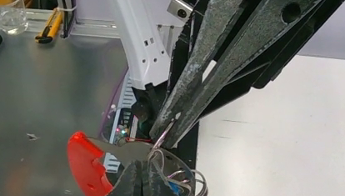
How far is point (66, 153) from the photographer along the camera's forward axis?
646 millimetres

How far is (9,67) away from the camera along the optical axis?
0.780m

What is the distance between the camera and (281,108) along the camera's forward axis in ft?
2.415

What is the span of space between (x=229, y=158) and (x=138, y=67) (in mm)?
237

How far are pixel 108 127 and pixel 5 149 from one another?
0.649 ft

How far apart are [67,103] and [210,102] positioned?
57.8 centimetres

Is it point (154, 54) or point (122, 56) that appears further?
point (122, 56)

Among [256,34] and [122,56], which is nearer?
[256,34]

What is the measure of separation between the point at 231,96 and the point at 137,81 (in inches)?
15.45

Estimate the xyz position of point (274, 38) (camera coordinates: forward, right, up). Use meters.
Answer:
(0.169, 0.046, 0.027)

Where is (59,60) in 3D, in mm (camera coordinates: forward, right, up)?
(802, -256, 84)

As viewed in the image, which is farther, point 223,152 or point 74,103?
point 74,103

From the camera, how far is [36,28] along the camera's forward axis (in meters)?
0.865

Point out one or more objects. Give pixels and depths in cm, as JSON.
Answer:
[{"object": "metal shelf", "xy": [0, 139], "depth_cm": 66.0}]

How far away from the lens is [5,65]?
30.90 inches

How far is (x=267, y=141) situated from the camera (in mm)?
683

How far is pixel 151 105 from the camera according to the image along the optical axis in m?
0.615

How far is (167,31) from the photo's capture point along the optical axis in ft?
2.881
